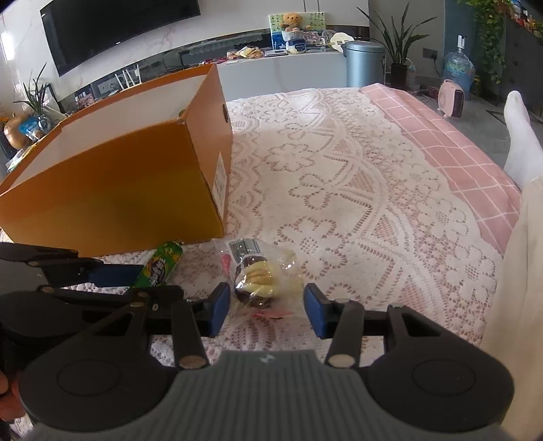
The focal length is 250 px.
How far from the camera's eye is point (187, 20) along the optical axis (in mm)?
1199

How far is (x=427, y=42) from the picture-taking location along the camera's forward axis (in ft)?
4.432

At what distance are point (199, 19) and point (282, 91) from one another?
0.791 m

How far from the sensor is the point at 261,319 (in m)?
0.165

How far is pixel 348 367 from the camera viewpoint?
0.178 feet

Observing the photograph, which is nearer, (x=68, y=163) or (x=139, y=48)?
(x=68, y=163)

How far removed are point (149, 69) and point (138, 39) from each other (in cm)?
26.0

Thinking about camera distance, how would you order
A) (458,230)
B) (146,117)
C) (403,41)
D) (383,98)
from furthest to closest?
(403,41) → (383,98) → (146,117) → (458,230)

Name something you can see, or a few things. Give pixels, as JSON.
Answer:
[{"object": "lace bed cover", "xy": [356, 210]}]

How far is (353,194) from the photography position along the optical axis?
23.2 centimetres

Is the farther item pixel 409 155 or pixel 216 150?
pixel 409 155

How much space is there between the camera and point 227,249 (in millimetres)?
153

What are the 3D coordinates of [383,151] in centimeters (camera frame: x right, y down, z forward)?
(14.0, -9.3, 27.4)

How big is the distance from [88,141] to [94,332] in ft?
1.306

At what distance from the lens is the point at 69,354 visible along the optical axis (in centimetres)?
4.7

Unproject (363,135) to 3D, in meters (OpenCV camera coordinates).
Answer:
(0.128, -0.125, 0.306)

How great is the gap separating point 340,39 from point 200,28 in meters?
0.935

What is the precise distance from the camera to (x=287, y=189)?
9.88 inches
